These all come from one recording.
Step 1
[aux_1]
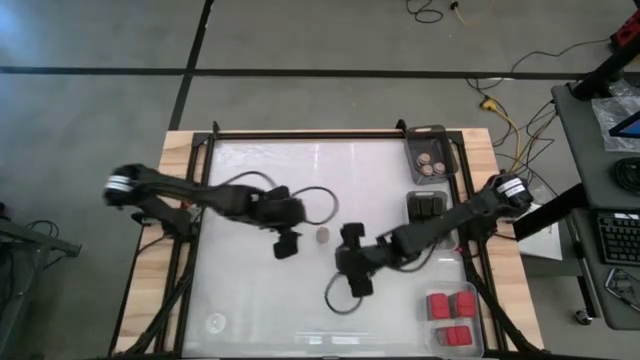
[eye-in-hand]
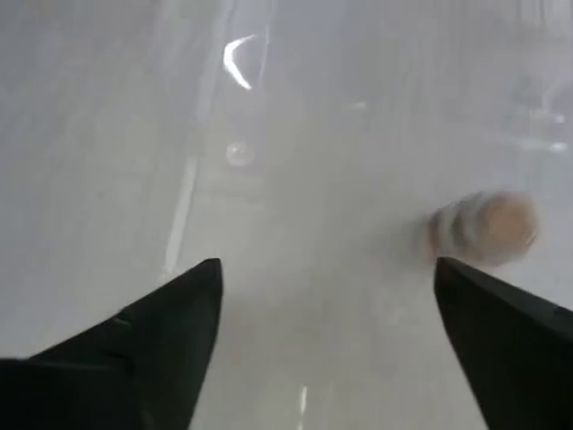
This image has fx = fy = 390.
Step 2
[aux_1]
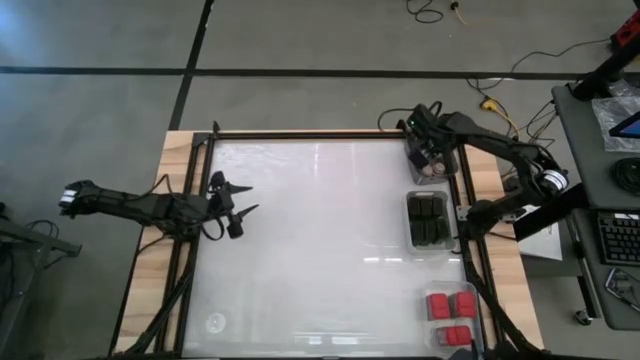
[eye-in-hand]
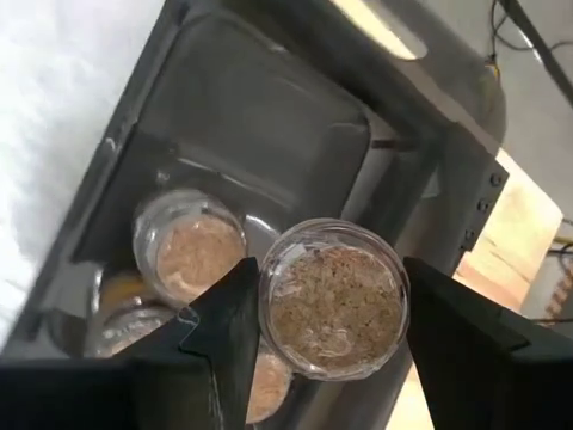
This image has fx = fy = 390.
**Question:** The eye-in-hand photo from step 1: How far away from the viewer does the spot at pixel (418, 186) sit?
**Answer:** 9.7 in

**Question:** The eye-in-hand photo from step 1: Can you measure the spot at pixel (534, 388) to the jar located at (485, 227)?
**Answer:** 5.5 in

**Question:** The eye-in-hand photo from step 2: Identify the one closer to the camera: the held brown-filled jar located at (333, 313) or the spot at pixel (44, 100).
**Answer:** The held brown-filled jar located at (333, 313)

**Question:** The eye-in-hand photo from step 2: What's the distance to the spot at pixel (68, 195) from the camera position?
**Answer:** 6.9 in

